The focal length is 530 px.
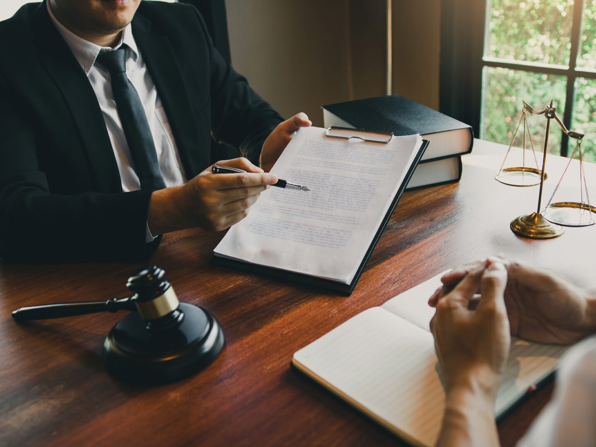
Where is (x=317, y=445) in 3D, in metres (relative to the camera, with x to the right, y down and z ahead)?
(0.02, 0.25, 0.61)

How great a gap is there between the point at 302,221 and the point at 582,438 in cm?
73

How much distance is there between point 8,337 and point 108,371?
23cm

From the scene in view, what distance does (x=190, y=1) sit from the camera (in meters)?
2.48

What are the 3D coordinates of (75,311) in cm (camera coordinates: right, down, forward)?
(-34, 14, 83)

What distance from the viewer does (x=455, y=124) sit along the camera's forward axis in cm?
133

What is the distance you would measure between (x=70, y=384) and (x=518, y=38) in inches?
89.8

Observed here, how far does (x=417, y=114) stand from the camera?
144 centimetres

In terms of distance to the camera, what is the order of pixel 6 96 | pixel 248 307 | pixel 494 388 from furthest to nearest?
pixel 6 96 > pixel 248 307 > pixel 494 388

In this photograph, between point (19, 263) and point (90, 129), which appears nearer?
point (19, 263)

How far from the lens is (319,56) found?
9.69 feet

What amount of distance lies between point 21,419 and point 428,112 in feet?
3.87

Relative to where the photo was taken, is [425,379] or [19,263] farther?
[19,263]

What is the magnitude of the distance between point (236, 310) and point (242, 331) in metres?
0.06

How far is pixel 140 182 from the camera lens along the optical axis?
1510mm

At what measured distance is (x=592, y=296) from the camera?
736mm

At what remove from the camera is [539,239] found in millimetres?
1049

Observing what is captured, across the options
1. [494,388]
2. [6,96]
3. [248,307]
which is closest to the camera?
[494,388]

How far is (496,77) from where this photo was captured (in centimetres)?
246

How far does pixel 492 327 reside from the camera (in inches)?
24.2

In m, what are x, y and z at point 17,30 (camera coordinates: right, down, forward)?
(-0.72, -0.50, 1.37)

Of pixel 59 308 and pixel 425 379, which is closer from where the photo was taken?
pixel 425 379

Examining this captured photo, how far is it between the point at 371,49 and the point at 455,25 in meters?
0.56
